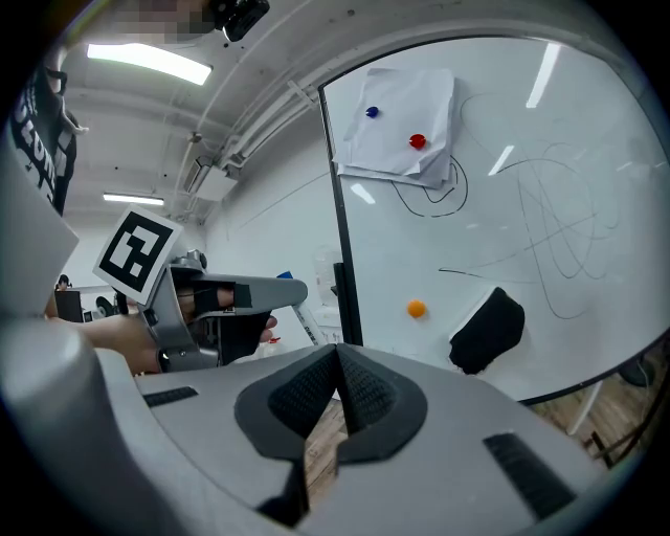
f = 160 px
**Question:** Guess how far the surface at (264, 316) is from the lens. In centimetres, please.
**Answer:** approximately 15.6 centimetres

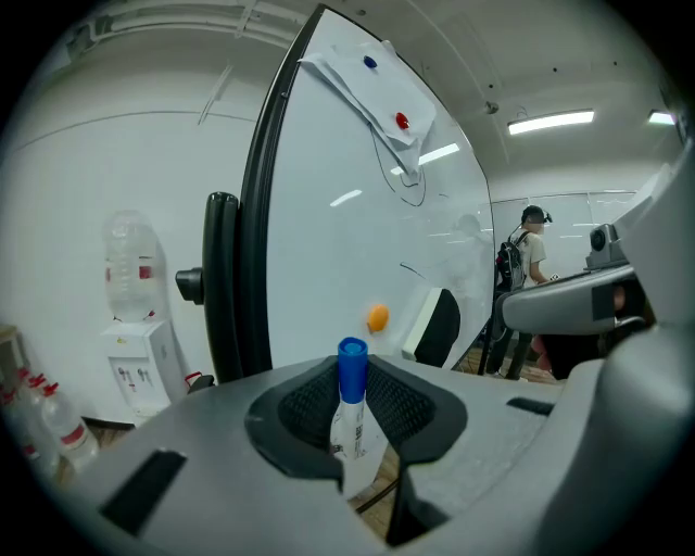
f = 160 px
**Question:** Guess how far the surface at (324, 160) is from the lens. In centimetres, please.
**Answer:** approximately 12.9 centimetres

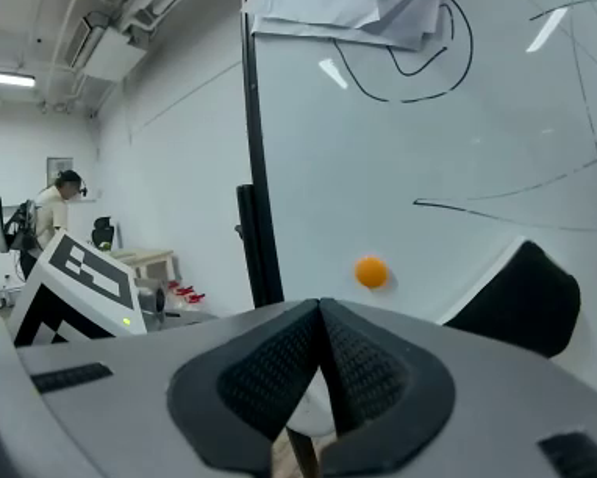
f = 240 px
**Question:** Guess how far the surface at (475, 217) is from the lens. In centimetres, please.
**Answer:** approximately 15.8 centimetres

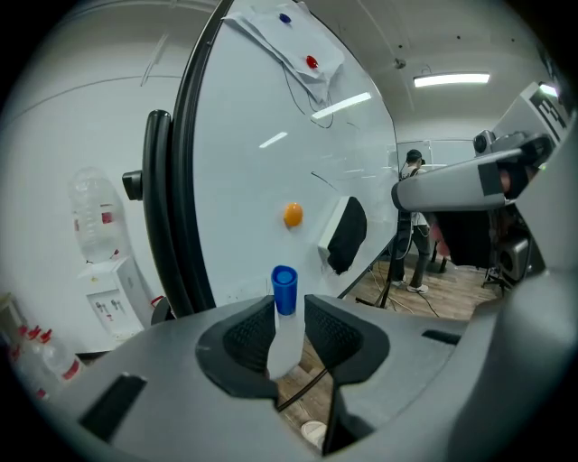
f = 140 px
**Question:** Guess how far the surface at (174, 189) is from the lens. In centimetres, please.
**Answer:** approximately 8.7 centimetres

